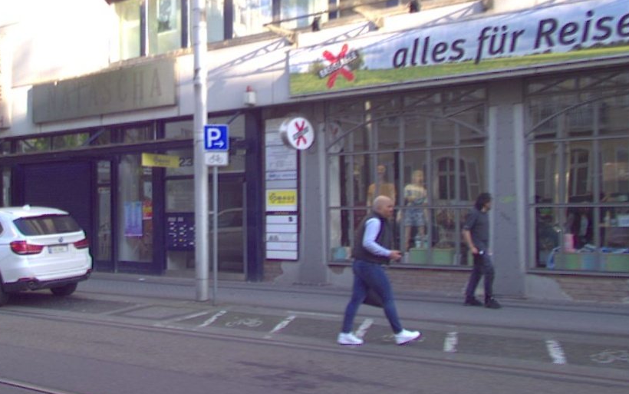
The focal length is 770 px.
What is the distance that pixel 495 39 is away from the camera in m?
13.4

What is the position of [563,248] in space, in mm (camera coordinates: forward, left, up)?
(13603, -3968, -829)

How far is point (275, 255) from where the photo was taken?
53.2 ft

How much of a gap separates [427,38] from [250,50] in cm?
376

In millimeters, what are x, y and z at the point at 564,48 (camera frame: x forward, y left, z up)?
(12943, -3768, 2245)

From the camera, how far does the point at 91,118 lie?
18324 mm

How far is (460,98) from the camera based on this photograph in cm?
1623

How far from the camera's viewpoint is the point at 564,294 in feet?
44.4

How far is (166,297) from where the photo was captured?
1392cm

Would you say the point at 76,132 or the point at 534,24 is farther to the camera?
the point at 76,132

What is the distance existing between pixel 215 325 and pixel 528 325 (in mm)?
4144

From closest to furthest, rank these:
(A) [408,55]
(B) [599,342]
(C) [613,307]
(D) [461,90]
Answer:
(B) [599,342] < (C) [613,307] < (A) [408,55] < (D) [461,90]

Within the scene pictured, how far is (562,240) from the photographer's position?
607 inches

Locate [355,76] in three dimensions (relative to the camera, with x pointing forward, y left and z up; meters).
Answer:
(14.74, -0.70, 2.18)

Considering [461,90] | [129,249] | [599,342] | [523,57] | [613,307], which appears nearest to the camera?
[599,342]

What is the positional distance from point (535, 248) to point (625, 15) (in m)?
3.83

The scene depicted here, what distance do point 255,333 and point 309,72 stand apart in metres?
6.48

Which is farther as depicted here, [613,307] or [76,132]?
[76,132]

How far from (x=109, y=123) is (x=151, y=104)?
5.00 feet

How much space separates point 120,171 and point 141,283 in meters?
3.28

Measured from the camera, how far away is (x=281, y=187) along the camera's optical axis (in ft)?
53.1

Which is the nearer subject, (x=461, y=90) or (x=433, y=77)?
(x=433, y=77)

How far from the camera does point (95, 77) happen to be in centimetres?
1805
